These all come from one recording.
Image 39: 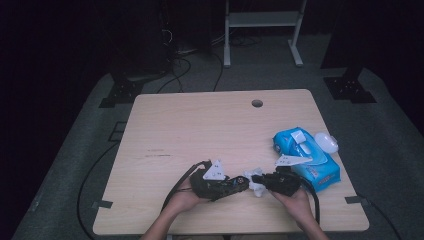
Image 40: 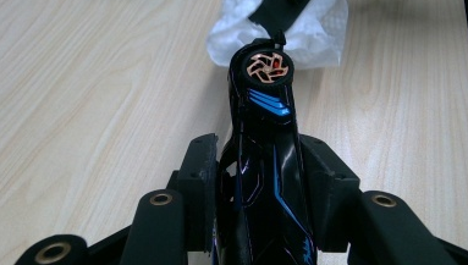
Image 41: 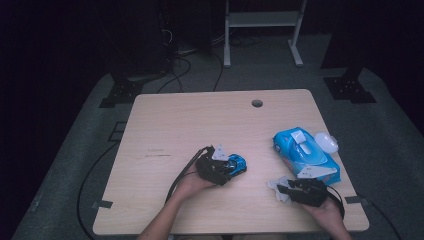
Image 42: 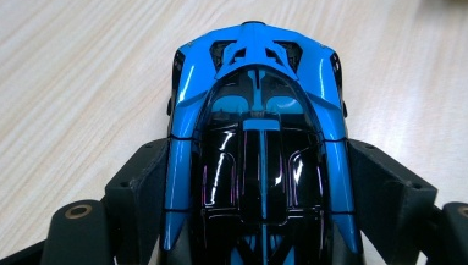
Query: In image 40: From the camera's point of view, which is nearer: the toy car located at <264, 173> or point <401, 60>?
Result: the toy car located at <264, 173>
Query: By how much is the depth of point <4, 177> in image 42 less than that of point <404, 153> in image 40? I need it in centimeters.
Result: 3.1 centimeters
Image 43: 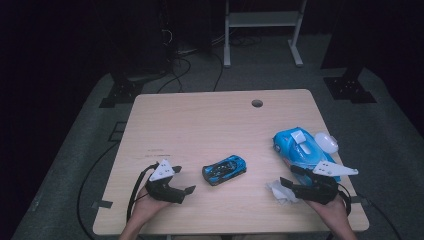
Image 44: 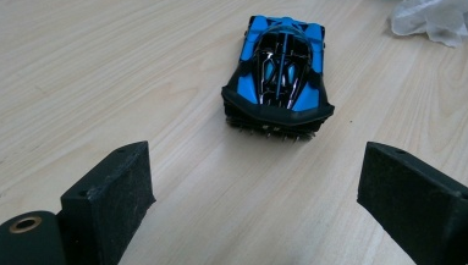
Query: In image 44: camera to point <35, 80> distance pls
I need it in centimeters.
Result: 21.3 centimeters
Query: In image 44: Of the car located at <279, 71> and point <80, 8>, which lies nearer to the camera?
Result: the car located at <279, 71>
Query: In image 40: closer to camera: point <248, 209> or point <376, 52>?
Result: point <248, 209>
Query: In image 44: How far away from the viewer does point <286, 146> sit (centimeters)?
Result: 17.9 centimeters
